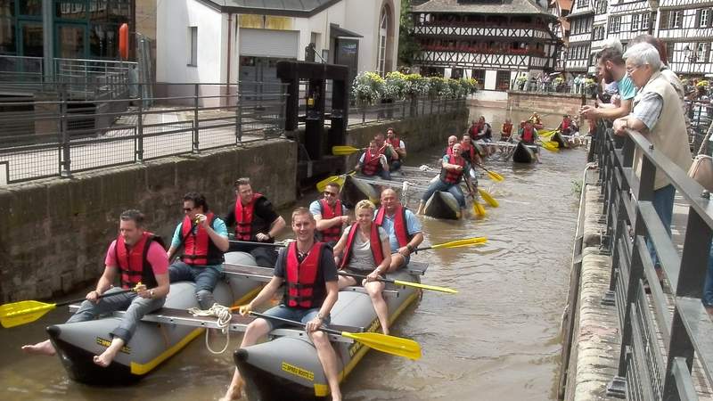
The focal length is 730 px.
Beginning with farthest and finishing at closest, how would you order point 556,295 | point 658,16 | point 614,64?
point 658,16, point 556,295, point 614,64

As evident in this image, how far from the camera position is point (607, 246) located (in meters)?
5.94

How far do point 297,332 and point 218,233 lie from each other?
200 cm

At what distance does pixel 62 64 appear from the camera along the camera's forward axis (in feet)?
61.0

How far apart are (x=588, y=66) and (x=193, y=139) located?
52.2 m

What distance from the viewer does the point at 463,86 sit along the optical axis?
1363 inches

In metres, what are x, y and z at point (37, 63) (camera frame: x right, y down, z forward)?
(-8.22, -3.53, 18.86)

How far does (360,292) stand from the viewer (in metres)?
7.52

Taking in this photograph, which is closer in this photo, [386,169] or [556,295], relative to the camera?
[556,295]

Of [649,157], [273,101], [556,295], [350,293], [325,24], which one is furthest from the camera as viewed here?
[325,24]

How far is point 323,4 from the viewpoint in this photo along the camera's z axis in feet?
81.8

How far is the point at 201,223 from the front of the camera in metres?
7.30

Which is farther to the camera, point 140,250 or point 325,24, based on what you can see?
point 325,24

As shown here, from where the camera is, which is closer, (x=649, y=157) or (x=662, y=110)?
(x=649, y=157)

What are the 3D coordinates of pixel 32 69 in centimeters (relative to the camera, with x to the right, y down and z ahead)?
(-835, -337, 1884)

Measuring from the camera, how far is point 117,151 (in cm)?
1026

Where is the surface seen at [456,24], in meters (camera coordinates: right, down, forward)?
(8.05, -14.13, 58.69)

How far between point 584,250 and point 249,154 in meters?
8.14

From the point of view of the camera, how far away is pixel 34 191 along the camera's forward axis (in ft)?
26.4

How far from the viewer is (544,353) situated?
25.0 feet

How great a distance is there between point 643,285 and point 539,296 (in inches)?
254

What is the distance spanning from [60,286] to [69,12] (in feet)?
50.8

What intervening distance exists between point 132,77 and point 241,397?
1389cm
